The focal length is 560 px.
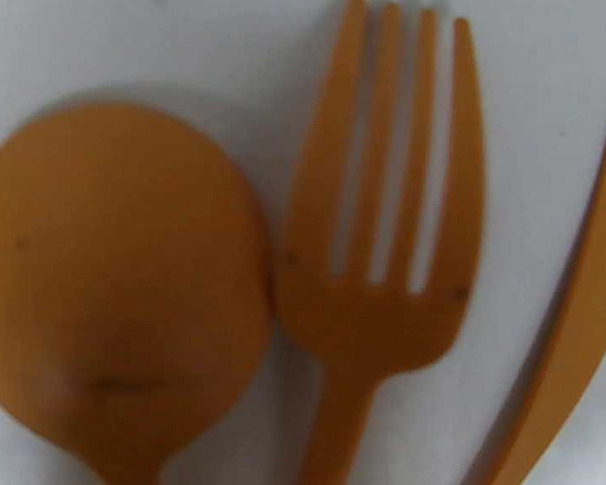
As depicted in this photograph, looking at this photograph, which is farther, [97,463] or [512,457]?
[512,457]

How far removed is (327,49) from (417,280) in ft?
0.106

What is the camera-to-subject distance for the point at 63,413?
0.202 ft

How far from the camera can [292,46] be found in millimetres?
69

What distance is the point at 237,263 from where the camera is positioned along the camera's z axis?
0.066 metres

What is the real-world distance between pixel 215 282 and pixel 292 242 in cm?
1.2

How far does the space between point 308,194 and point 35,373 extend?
40 mm

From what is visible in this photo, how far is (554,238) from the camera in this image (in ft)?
0.268

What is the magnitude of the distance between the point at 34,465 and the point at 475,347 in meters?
0.070

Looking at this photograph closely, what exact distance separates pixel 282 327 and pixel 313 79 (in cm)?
3.3

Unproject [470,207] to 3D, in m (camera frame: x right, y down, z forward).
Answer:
(0.024, -0.005, 0.077)

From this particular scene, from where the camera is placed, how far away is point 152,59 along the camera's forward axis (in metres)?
0.066

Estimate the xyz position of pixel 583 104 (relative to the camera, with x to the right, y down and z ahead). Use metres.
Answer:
(0.047, -0.023, 0.079)

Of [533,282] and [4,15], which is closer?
[4,15]

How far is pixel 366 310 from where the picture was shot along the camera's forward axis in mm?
74

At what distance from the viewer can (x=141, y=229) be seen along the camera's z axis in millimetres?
62

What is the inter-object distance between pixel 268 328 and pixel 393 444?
0.103ft

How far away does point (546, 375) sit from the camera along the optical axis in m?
0.083

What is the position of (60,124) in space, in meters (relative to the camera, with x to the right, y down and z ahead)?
(-0.029, -0.015, 0.063)

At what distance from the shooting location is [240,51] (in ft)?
0.224
